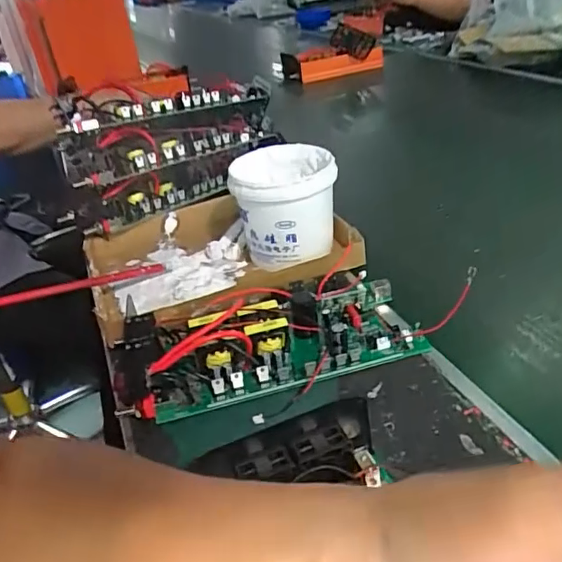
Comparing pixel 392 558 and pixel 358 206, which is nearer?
pixel 392 558

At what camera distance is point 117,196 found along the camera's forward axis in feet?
2.33

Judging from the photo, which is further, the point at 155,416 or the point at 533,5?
the point at 533,5

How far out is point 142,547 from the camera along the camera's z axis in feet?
0.79

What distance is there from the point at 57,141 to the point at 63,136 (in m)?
0.02

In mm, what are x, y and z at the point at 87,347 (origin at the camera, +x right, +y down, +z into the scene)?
(-428, 148, 1171)

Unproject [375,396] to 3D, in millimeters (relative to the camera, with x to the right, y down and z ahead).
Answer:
(82, 100, 459)

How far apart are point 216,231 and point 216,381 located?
327 mm

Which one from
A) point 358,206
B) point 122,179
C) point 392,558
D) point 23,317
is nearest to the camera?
point 392,558

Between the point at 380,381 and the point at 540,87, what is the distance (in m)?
1.00

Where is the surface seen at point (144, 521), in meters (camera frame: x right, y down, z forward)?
(-0.063, 0.111, 0.244)

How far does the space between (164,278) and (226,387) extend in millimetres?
226

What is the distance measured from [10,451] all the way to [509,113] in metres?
1.32

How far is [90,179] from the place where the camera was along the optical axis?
67.4 centimetres

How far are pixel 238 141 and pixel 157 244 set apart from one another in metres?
0.19

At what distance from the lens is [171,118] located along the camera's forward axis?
2.350 feet

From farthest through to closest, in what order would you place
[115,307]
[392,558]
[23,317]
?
[23,317], [115,307], [392,558]

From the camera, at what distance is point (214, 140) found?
2.385 ft

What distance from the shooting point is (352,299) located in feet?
1.79

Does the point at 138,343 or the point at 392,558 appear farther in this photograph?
the point at 138,343

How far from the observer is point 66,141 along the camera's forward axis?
2.224 feet

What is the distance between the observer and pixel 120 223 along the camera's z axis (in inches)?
28.73

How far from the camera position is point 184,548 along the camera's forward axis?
0.23 meters
